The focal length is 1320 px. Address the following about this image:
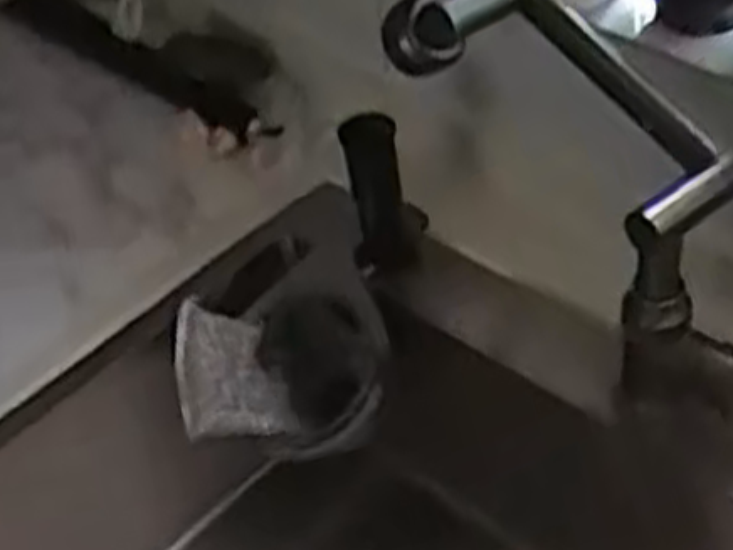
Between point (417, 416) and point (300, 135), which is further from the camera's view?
point (300, 135)

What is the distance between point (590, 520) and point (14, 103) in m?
0.55

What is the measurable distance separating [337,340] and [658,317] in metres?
0.23

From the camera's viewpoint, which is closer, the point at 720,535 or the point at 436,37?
the point at 436,37

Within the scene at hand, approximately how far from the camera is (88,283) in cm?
87.4

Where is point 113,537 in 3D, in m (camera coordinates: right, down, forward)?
(-0.175, 0.182, 0.920)

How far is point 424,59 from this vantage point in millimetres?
790

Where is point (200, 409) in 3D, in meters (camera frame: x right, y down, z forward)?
(-0.105, 0.086, 0.848)

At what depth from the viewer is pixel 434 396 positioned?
879 millimetres

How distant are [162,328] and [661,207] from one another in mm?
365

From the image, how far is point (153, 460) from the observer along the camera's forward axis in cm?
91.1

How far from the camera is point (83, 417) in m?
0.88

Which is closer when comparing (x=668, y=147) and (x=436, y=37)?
(x=436, y=37)

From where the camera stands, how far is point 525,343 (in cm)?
81.2

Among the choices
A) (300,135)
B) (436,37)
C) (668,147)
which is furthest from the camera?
(300,135)

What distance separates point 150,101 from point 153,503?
0.32 metres

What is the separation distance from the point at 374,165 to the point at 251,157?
170 mm

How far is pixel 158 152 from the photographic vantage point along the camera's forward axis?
3.212 feet

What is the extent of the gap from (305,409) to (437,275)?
124 mm

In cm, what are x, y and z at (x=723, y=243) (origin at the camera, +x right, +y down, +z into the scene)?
(21.8, -2.0, 79.2)

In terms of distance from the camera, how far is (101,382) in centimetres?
86.9

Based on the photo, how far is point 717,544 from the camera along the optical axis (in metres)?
0.88

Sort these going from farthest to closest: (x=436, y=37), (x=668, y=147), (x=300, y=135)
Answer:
(x=300, y=135) → (x=668, y=147) → (x=436, y=37)
